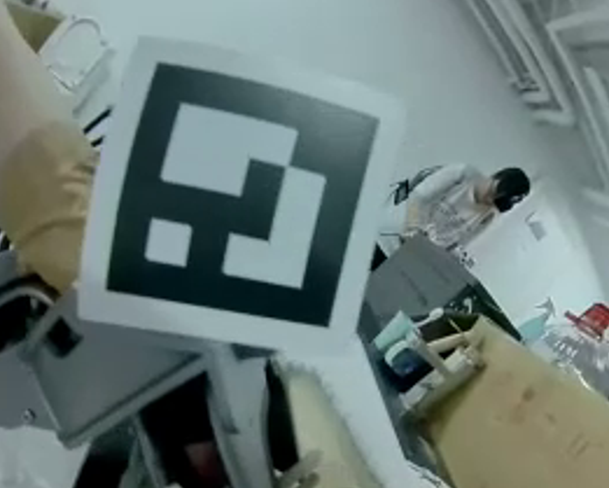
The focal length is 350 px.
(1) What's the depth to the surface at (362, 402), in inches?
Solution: 19 in from the camera.
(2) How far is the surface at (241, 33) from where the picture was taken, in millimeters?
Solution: It's 2235 mm away.
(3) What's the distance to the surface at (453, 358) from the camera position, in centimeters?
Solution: Somewhere near 56 cm.
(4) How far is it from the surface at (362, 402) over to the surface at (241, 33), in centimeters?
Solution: roughly 239 cm
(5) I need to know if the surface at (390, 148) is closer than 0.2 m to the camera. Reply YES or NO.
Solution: YES.
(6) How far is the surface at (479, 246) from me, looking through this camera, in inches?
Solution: 105 in from the camera.
